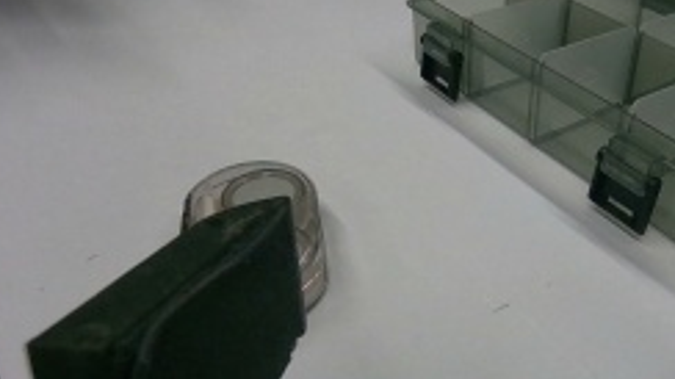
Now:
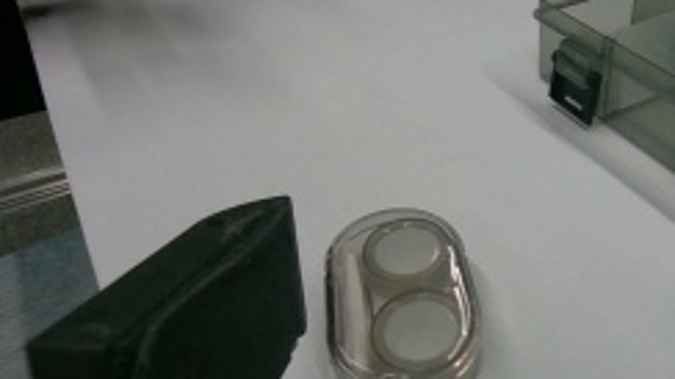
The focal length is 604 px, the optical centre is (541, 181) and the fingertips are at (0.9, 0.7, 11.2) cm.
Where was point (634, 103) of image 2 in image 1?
[499, 83]
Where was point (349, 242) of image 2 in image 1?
[210, 189]
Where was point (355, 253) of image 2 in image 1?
[214, 197]
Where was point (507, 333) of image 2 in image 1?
[355, 265]
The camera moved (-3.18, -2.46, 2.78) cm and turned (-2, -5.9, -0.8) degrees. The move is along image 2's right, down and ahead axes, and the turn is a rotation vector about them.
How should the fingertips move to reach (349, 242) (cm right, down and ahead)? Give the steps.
Match in image 1: (210, 189)
Lens distortion: small
Corrected for the turn = (210, 189) rotated by (2, 5.9, 0.8) degrees = (287, 164)
Disparity in y = 164 - 242 = -78 px
Pixels from centre = 164 - 181 = -17 px
Depth = (focal length * move down - pixels from centre * move ahead) / disparity = (604 * (-2.46) - (-17) * 2.78) / (-78) = (-1485.84 - (-47.26)) / (-78) = -1438.58 / (-78) = 18.4 cm
Right of the camera = (x - centre x) * depth / focal length = (349 - 541) * 18.4 / 604 = -5.8 cm
Down from the camera = (y - centre y) * depth / focal length = (242 - 181) * 18.4 / 604 = 1.9 cm
From the fingertips = (right, down, depth) - fingertips = (-5.8, 1.9, 18.4) - (0.9, 0.7, 11.2) = (-6.7, 1.2, 7.2) cm
Is that point where the fingertips would close? no
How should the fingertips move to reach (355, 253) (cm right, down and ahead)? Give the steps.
Match in image 1: (214, 197)
Lens distortion: small
Corrected for the turn = (214, 197) rotated by (2, 5.9, 0.8) degrees = (290, 172)
Disparity in y = 172 - 253 = -81 px
Pixels from centre = 172 - 181 = -9 px
Depth = (focal length * move down - pixels from centre * move ahead) / disparity = (604 * (-2.46) - (-9) * 2.78) / (-81) = (-1485.84 - (-25.02)) / (-81) = -1460.82 / (-81) = 18.0 cm
Right of the camera = (x - centre x) * depth / focal length = (355 - 541) * 18.0 / 604 = -5.5 cm
Down from the camera = (y - centre y) * depth / focal length = (253 - 181) * 18.0 / 604 = 2.1 cm
From the fingertips = (right, down, depth) - fingertips = (-5.5, 2.1, 18.0) - (0.9, 0.7, 11.2) = (-6.4, 1.4, 6.8) cm
Is that point where the fingertips would close? no
